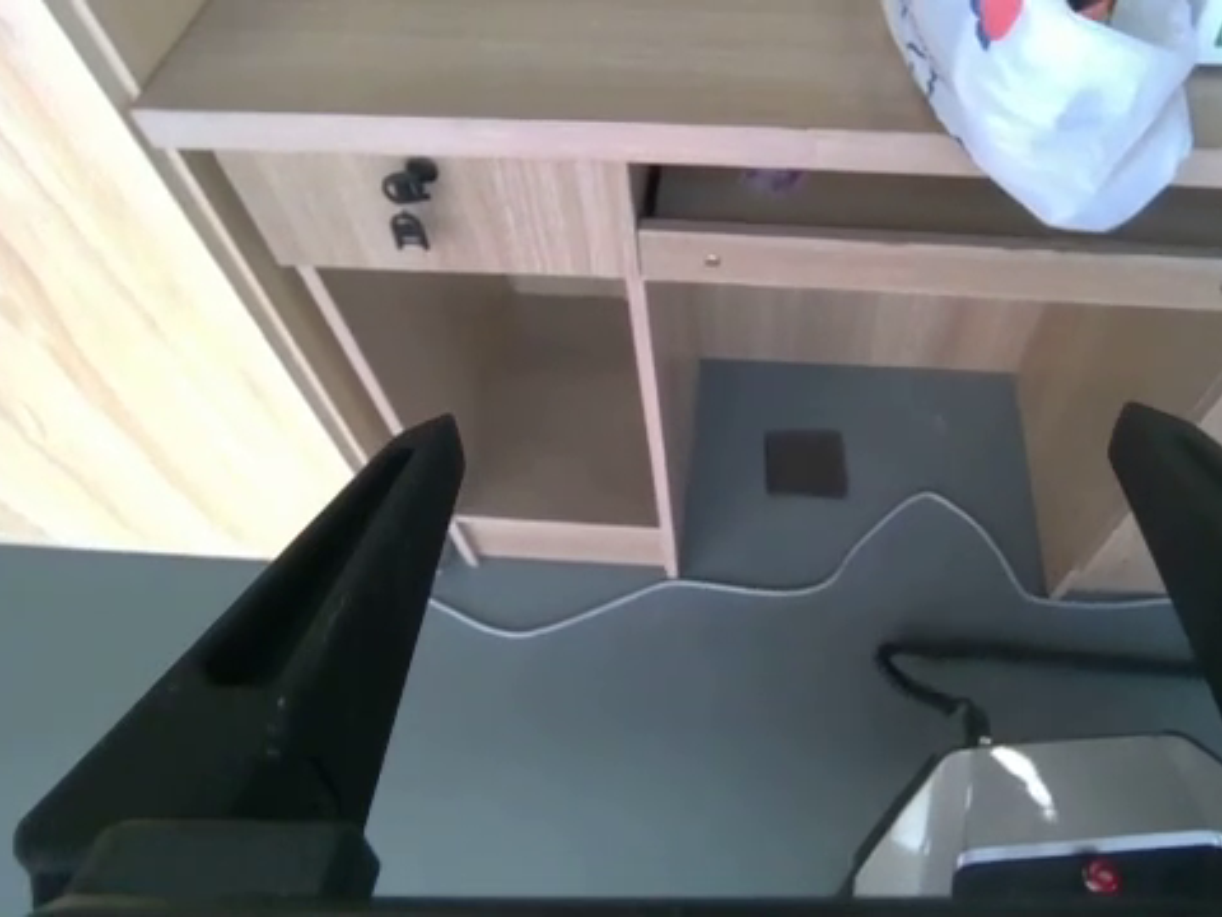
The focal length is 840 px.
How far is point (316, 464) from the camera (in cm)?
88.1
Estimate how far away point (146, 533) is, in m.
1.052
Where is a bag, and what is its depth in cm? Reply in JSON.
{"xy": [1062, 103], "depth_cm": 41.7}
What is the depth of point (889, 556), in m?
1.131
